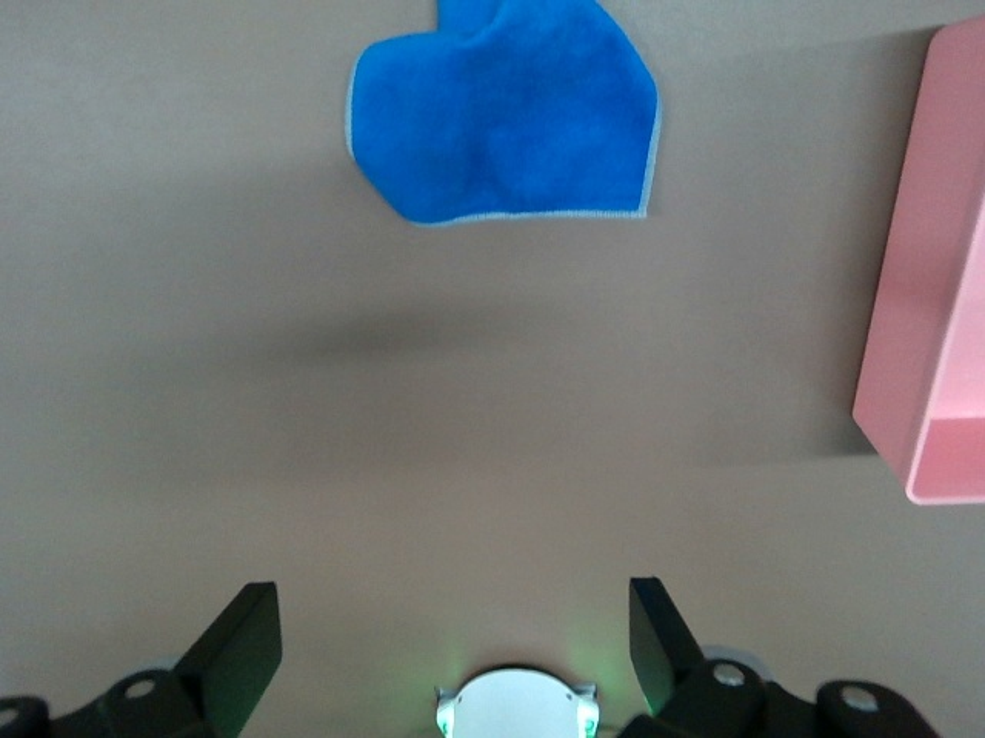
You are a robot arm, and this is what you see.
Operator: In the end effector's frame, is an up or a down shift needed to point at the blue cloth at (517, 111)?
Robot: Up.
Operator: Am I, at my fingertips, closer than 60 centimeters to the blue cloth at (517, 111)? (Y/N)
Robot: Y.
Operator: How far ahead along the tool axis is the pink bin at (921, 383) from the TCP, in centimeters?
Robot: About 24.5 centimeters.
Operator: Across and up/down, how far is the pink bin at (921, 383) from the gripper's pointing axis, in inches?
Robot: 12.1 inches to the right, 0.9 inches up.
